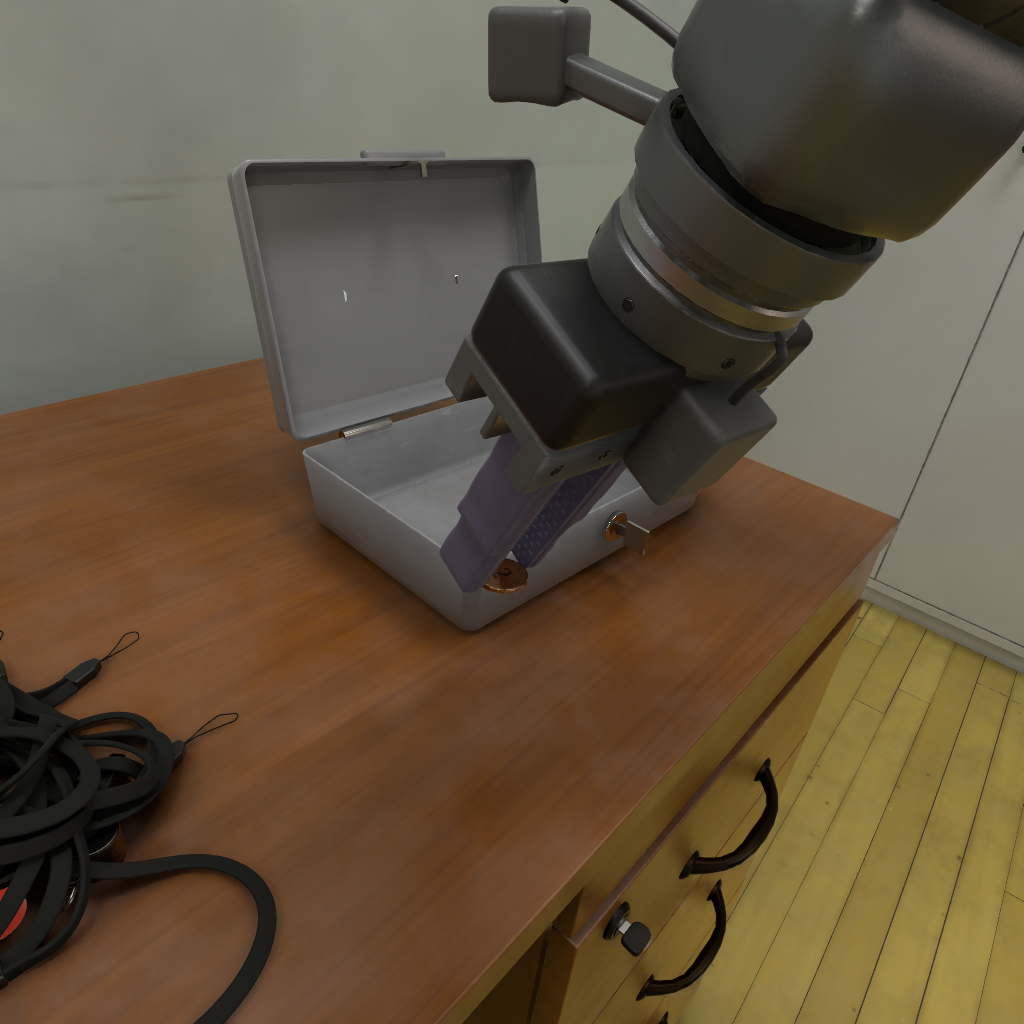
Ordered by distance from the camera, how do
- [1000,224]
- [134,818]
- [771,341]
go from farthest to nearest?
[1000,224] > [134,818] > [771,341]

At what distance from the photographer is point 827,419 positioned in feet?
5.683

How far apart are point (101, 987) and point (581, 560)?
318 millimetres

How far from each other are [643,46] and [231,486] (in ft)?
3.686

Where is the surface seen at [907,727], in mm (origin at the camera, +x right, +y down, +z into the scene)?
(776, 423, 1466)

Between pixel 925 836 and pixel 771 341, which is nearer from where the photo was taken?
pixel 771 341

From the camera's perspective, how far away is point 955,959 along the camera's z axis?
1.076 meters

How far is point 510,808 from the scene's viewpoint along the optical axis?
33.1 cm

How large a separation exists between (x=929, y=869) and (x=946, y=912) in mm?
72

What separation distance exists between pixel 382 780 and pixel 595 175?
119.7cm

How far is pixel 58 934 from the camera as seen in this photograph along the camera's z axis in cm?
25.8

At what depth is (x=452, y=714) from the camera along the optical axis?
374 millimetres

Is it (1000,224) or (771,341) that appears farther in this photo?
(1000,224)

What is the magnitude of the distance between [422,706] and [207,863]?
4.70 inches

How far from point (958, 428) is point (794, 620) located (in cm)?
134.6

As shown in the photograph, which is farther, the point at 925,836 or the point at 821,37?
the point at 925,836

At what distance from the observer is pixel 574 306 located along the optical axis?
7.98 inches

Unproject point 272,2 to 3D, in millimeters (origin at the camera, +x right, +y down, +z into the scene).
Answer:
(-237, -505, 741)

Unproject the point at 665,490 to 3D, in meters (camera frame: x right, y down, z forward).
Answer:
(0.047, -0.007, 0.230)

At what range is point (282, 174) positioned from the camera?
46.9 centimetres

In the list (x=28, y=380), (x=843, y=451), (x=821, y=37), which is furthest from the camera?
(x=843, y=451)

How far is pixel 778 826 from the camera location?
1.240m

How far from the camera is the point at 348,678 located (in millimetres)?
388
